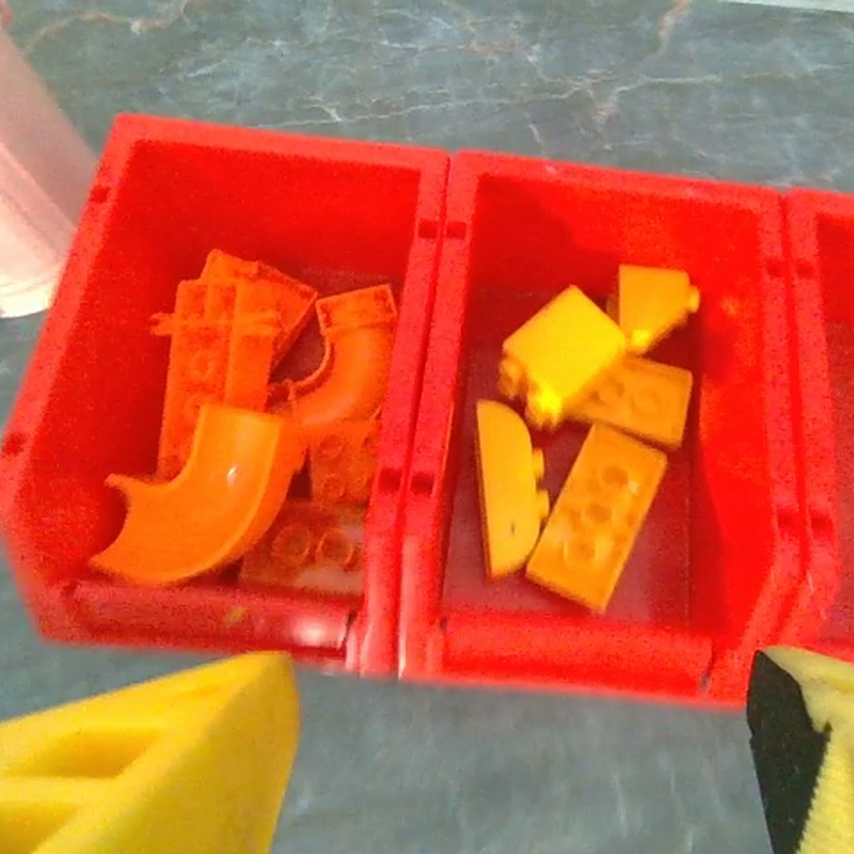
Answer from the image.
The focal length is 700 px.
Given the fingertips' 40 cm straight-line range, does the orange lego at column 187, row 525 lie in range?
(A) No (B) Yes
(B) Yes
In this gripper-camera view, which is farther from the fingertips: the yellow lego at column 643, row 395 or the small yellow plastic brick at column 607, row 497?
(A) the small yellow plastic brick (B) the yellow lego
(B) the yellow lego
